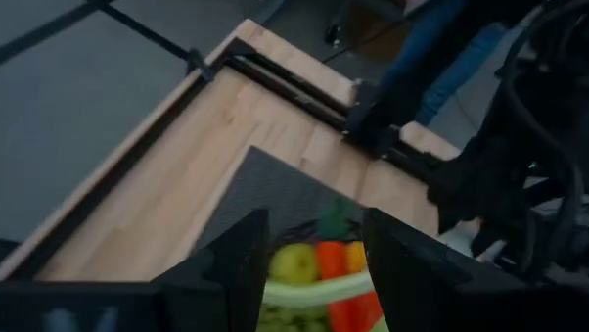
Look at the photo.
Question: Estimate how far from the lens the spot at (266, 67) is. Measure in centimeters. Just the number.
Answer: 74.9

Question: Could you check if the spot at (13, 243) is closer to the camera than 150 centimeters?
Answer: Yes.

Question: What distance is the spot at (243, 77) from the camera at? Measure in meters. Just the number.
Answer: 0.718

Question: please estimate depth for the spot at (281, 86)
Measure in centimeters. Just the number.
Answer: 73.6

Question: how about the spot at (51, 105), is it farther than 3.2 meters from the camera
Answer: No.

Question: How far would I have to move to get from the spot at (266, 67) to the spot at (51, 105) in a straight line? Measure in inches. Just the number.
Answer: 45.0

